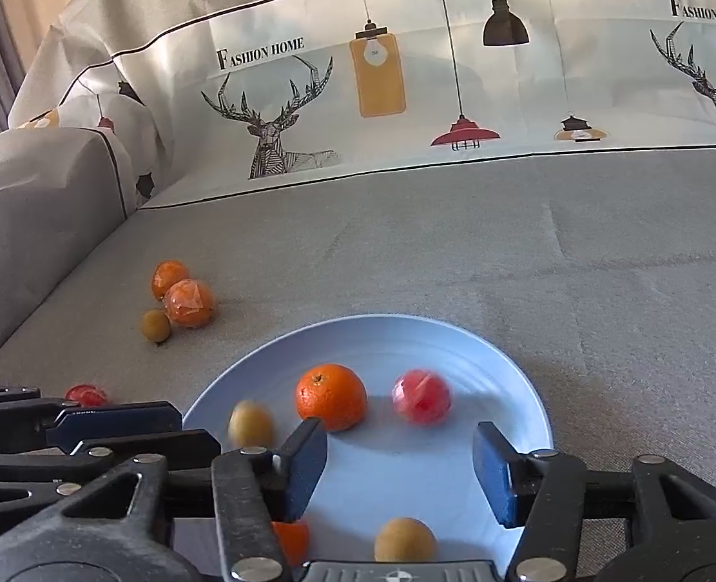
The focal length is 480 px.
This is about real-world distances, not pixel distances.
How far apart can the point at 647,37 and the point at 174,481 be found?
0.660 meters

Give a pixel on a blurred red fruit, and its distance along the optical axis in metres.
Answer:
(421,396), 0.234 metres

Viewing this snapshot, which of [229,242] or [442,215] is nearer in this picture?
[442,215]

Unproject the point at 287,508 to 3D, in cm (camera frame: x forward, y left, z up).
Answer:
(9.4, 1.6, -4.6)

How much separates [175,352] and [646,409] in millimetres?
325

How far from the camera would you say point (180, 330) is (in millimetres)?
375

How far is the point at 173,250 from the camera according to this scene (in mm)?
489

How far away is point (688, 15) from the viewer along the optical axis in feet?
1.430

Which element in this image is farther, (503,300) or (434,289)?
(434,289)

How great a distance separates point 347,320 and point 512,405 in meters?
0.112

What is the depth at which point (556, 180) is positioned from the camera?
42.5cm

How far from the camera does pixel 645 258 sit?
0.309 meters

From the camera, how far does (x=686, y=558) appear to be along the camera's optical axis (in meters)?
0.046

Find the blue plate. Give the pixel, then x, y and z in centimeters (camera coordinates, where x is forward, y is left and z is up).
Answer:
[518, 401], at (22.2, -7.8, -5.3)

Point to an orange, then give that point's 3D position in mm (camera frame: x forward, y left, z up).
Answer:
(331,396), at (243, 14, -54)

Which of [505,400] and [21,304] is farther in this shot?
[21,304]

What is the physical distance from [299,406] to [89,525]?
191 mm

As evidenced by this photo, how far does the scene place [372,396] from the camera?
26.9 centimetres

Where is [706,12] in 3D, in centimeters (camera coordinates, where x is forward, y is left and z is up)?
(42.5, -44.0, 37.6)

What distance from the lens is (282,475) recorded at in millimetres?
97
